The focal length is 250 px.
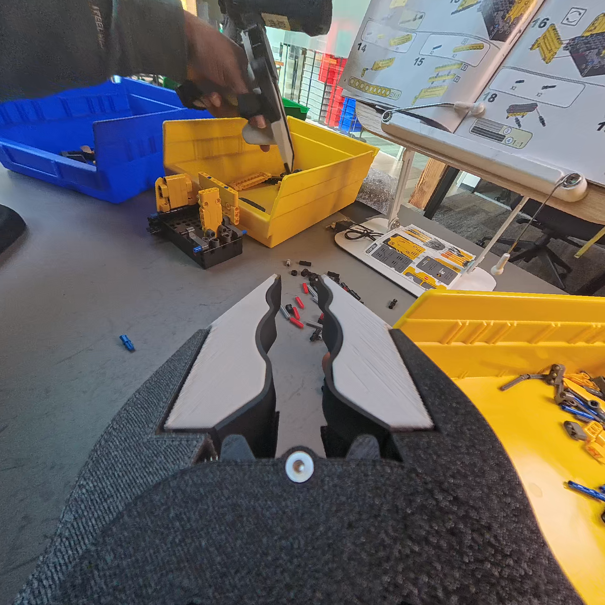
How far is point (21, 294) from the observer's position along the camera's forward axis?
9.15 inches

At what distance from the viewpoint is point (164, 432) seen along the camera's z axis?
6.2 centimetres

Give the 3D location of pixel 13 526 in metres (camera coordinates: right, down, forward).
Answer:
(-0.151, 0.117, 0.133)

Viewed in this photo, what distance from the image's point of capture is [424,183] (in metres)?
2.338

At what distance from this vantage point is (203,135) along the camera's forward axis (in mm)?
383

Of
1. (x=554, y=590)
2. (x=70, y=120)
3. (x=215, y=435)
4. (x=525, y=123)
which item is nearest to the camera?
(x=554, y=590)

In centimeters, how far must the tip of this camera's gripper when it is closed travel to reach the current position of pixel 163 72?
32.2

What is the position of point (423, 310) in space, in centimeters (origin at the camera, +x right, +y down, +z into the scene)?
(8.6, 0.6, 18.0)

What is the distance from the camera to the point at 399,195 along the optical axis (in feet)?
1.275

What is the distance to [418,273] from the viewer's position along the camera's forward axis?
36.0 cm

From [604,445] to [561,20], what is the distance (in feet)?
1.196

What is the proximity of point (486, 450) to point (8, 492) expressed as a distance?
0.766ft

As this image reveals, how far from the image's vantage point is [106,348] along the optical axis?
211 mm

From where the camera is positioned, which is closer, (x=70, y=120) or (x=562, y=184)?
(x=562, y=184)

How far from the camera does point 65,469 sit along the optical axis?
0.153m

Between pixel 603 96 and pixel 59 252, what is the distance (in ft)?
1.724

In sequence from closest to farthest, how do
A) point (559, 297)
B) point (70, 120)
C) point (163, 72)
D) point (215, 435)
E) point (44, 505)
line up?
point (215, 435) < point (44, 505) < point (559, 297) < point (163, 72) < point (70, 120)

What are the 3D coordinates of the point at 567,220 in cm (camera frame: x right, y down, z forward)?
(164.8, -51.1, 157.6)

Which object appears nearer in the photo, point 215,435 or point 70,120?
point 215,435

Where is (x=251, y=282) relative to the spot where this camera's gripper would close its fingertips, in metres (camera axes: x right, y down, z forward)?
(-0.060, -0.009, 0.147)

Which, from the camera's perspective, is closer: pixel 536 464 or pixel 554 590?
pixel 554 590

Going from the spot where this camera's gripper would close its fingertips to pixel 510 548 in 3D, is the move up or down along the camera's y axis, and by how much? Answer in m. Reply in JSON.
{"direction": "down", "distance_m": 0.056}

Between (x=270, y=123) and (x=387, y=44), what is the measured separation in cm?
16.0

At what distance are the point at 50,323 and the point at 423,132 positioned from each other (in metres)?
0.402

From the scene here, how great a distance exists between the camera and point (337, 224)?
0.412 meters

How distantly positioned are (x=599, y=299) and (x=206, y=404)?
0.299 meters

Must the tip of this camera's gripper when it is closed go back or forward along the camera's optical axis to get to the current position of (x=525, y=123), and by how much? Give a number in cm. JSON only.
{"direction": "forward", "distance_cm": 8.0}
